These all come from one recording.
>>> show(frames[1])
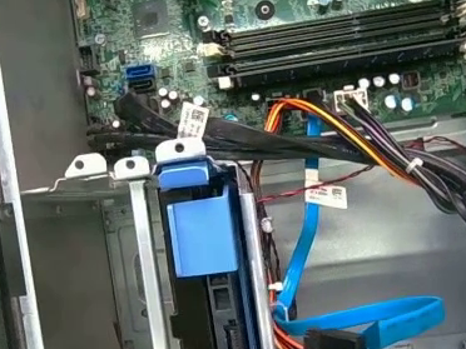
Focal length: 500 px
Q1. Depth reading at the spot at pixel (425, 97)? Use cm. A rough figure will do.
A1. About 31 cm

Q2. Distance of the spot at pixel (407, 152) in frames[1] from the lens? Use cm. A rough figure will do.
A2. About 26 cm

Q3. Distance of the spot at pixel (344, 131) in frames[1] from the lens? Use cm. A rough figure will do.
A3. About 26 cm

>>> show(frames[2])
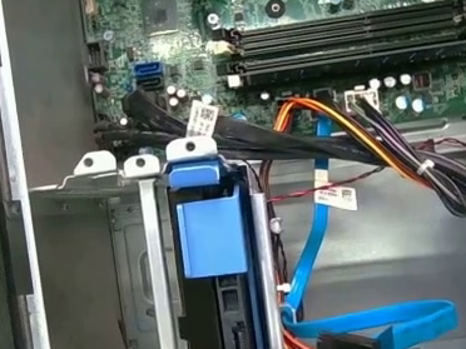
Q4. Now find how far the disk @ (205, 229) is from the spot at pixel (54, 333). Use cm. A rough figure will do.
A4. About 9 cm

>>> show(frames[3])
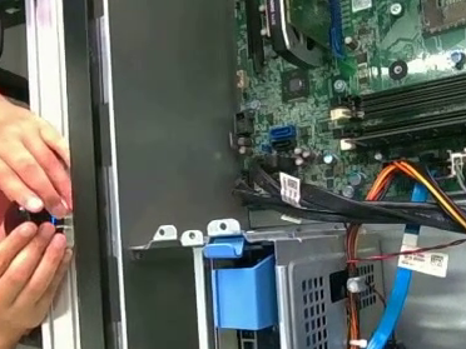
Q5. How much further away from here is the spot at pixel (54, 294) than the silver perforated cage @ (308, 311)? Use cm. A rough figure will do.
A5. About 29 cm

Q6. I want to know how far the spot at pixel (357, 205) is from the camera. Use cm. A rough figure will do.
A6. About 26 cm

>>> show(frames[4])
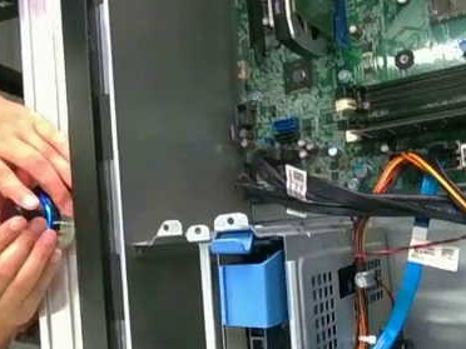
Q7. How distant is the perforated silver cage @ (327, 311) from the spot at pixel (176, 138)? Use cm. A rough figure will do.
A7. About 13 cm

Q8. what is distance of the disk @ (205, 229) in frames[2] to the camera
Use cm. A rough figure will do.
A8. About 17 cm

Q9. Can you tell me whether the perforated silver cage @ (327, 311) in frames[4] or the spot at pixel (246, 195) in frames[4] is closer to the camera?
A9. The perforated silver cage @ (327, 311) in frames[4]

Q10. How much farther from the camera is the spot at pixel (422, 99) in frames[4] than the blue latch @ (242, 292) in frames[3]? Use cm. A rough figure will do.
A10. 9 cm

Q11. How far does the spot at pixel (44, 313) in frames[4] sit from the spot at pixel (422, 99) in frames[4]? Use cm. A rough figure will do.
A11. About 44 cm

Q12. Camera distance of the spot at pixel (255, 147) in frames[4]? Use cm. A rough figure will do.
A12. About 37 cm

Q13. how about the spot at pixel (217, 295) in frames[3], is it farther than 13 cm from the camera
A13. Yes

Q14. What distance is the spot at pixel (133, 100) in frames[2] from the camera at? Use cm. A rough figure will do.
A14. About 27 cm

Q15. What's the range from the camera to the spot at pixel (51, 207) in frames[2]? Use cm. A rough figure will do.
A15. About 23 cm

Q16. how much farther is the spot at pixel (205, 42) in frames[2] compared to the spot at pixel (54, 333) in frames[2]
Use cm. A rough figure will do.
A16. About 10 cm

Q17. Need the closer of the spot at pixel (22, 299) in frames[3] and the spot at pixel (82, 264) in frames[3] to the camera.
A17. The spot at pixel (82, 264) in frames[3]

